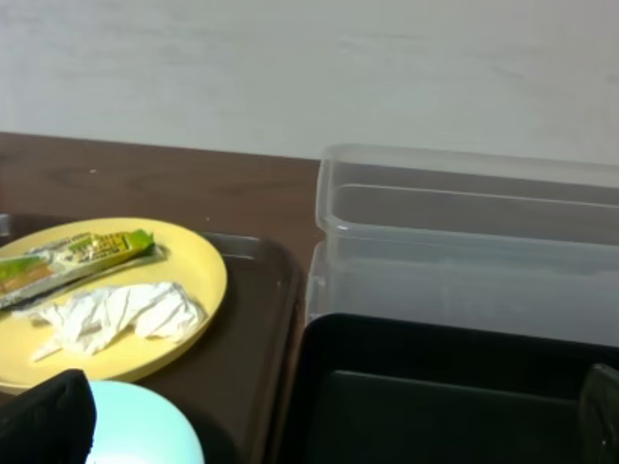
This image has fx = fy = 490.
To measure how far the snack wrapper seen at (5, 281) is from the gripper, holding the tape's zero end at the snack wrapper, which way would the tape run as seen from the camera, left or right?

right

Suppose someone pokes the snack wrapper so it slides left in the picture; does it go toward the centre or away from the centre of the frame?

away from the centre

